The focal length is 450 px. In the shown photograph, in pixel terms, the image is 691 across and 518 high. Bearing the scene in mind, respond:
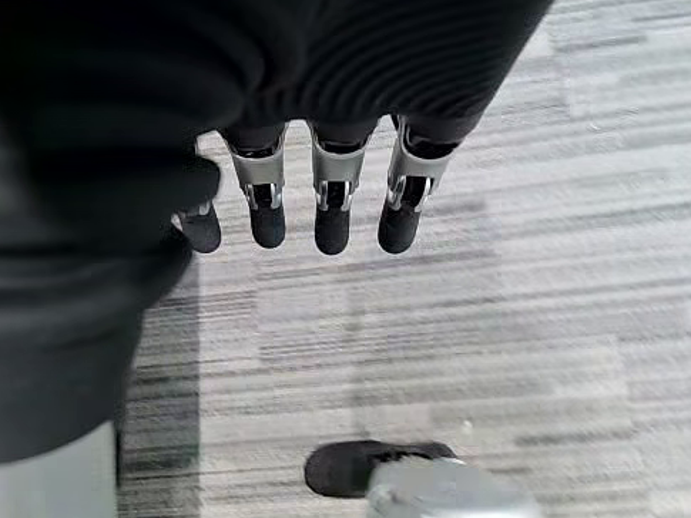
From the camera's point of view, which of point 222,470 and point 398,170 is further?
point 222,470

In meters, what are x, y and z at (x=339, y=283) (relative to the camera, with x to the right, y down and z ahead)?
(-0.008, 0.033, 0.570)

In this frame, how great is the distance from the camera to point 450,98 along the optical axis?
0.311 feet

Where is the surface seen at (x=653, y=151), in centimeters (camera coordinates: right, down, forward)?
(36.6, -12.5, 59.9)

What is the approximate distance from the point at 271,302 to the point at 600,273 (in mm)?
393

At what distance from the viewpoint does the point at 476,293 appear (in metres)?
0.56

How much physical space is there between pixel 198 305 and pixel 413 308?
0.916ft

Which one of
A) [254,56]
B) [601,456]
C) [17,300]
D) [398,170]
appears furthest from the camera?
[601,456]

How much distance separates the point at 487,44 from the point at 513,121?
58.2 cm

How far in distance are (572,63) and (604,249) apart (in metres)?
0.24

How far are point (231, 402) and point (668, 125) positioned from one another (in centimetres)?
63.4

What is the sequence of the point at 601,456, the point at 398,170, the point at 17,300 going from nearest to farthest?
the point at 17,300
the point at 398,170
the point at 601,456

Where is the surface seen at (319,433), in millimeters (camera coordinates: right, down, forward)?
(-31, 214, 527)

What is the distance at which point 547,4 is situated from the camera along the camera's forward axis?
7.7cm

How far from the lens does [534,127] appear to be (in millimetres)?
612

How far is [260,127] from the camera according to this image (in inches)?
4.01

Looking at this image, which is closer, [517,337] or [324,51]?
[324,51]

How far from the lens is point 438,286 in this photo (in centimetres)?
56.5

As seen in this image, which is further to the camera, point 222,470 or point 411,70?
point 222,470

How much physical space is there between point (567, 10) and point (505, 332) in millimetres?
430

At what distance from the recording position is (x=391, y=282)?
56.8 cm

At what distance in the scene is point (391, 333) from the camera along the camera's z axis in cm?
55.3

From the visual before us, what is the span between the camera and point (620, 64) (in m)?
0.63
